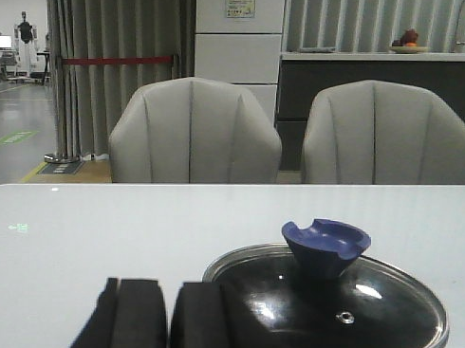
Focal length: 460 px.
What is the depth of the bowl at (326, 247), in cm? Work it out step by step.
Real size ≈ 4.9 cm
Edge pixels: (290, 249), (364, 249)
Apparent size = 364 - 290 = 74 px
Distance from the camera = focal length * real size / apparent size = 460 * 4.9 / 74 = 30.5 cm
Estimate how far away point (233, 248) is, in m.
0.634
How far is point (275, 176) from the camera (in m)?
1.263
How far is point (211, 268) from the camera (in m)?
0.393
